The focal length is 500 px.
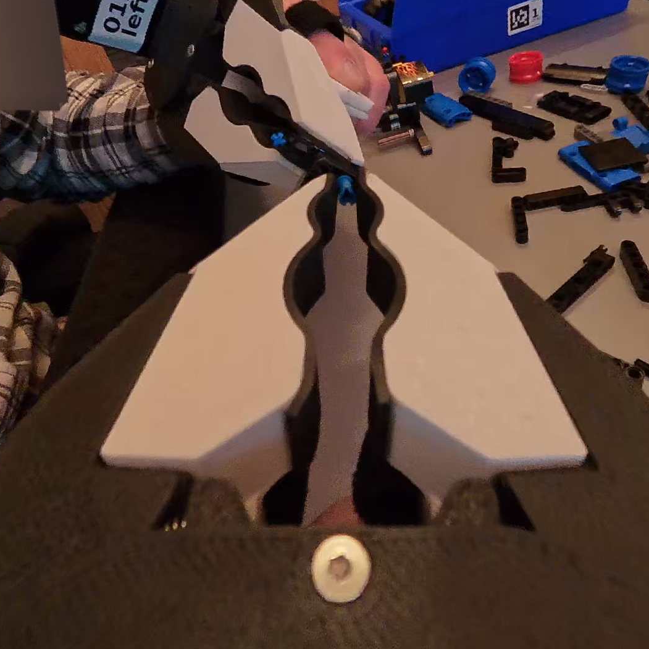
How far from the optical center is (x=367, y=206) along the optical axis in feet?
0.391

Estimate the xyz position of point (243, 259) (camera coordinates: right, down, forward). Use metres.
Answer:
(-0.016, -0.014, 0.098)

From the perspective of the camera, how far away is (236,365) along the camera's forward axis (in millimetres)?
79

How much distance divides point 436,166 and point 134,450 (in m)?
0.348

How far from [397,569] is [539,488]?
0.021m

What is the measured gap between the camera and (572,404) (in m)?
0.073

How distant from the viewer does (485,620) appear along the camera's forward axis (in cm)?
5.2

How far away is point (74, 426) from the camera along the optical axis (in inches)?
2.85

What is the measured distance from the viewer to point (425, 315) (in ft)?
0.281

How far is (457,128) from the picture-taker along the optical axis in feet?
1.307

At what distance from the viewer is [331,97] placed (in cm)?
16.9

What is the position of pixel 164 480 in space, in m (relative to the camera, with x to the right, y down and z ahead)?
(-0.019, 0.018, 0.067)

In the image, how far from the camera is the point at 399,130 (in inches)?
16.11

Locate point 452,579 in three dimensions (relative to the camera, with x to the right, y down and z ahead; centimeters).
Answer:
(1.3, 2.4, 5.4)
